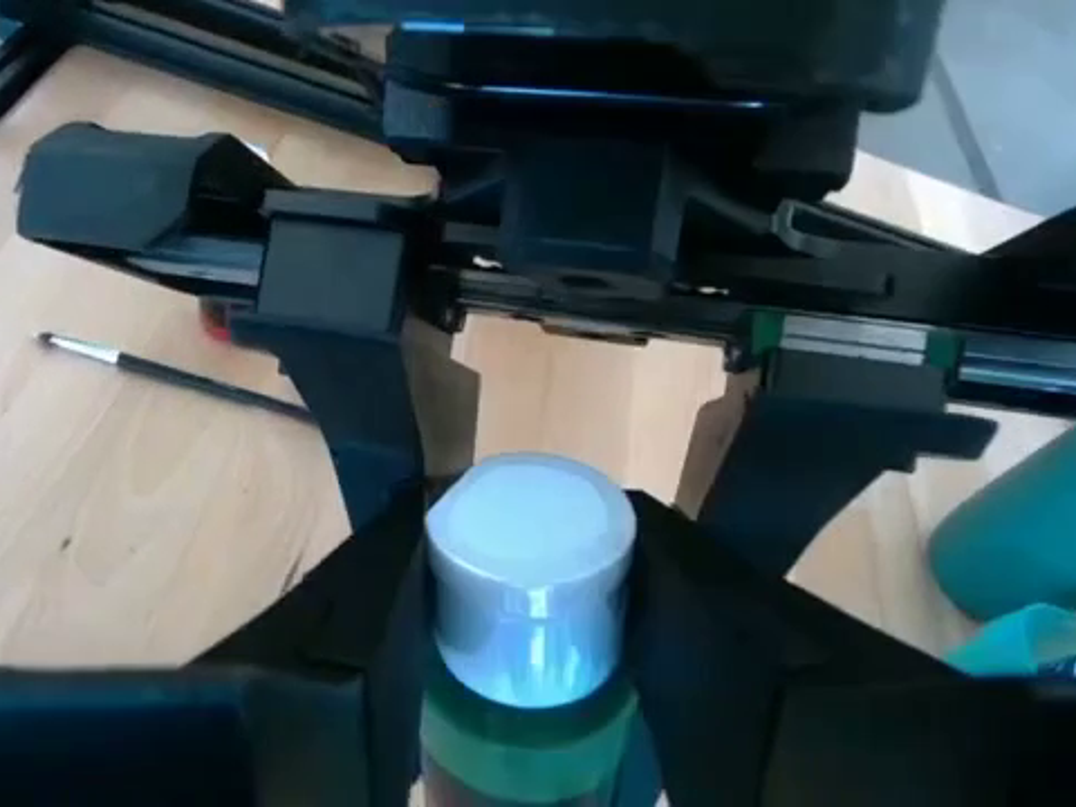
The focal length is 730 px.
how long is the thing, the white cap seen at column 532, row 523 3.0 centimetres.
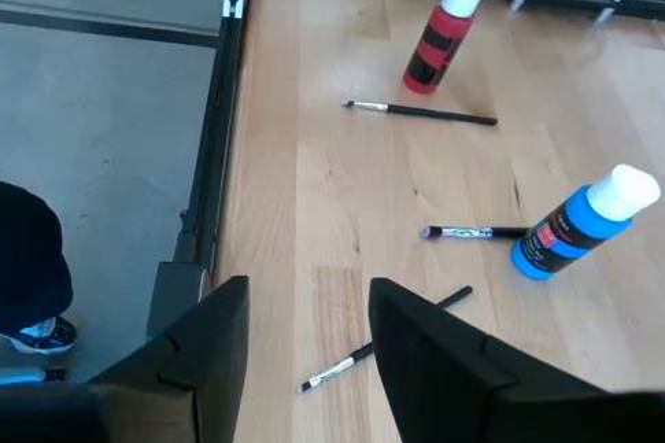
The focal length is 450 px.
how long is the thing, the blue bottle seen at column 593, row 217 10.0 centimetres.
